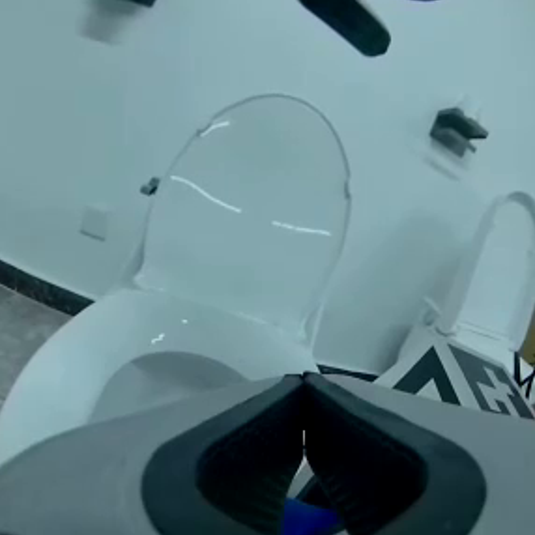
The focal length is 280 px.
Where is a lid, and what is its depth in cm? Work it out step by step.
Position in the image: (249, 217)
Edge pixels: (165, 177), (345, 229)
Apparent size = √((345 − 165)² + (229 − 177)²) = 187 px
Actual size ≈ 34.6 cm
Distance from the camera = focal length × actual size / apparent size = 280 × 34.6 / 187 = 51.8 cm
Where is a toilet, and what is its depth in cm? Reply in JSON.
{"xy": [219, 296], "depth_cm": 50.0}
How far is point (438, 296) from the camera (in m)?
1.06
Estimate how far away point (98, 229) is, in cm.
77.1
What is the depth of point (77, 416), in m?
0.20
